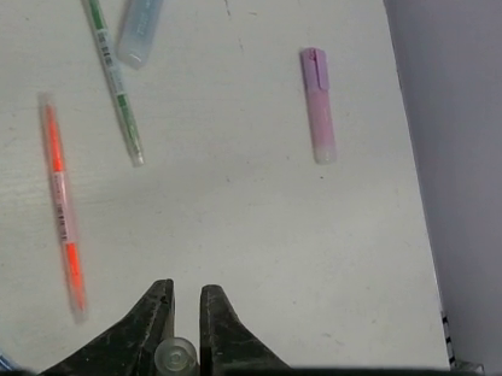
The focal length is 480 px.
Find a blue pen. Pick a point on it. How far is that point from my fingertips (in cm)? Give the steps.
Where the fingertips would meet: at (188, 294), depth ~ 14.9 cm
Blue pen: at (144, 13), depth ~ 35.6 cm
Ahead = object depth - fingertip depth = 35.6 - 14.9 = 20.7 cm
Right of the fingertips ~ -4.1 cm
Down from the fingertips ~ -18.8 cm
Straight-line distance = sqrt(ahead**2 + right**2 + down**2) = sqrt(20.7**2 + (-4.1)**2 + (-18.8)**2) = 28.3 cm
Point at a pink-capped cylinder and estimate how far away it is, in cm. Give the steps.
Location: (313, 58)
Opposite edges: (312, 49), (327, 162)
Size in pixels = sqrt((327 - 312)**2 + (162 - 49)**2) = 114 px
Actual size ~ 11.5 cm
Depth = focal length * actual size / size in pixels = 480 * 11.5 / 114 = 48.4 cm
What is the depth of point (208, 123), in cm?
40.3
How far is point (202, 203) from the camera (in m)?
0.394
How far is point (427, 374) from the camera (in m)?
0.034
